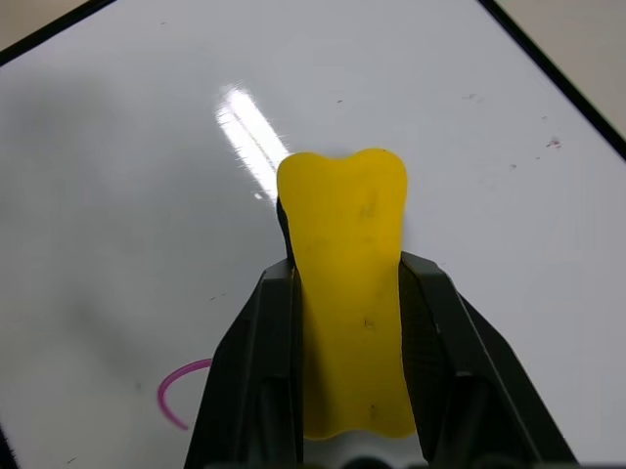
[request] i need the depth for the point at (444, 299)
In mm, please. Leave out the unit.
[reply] 74
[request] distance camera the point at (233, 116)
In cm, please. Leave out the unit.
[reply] 12.7
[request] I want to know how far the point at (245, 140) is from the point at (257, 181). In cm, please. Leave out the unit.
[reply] 1.5
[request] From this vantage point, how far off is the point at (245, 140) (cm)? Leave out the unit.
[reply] 12.6
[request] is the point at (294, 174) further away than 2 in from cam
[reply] Yes.
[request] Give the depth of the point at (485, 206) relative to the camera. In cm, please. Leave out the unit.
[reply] 12.2
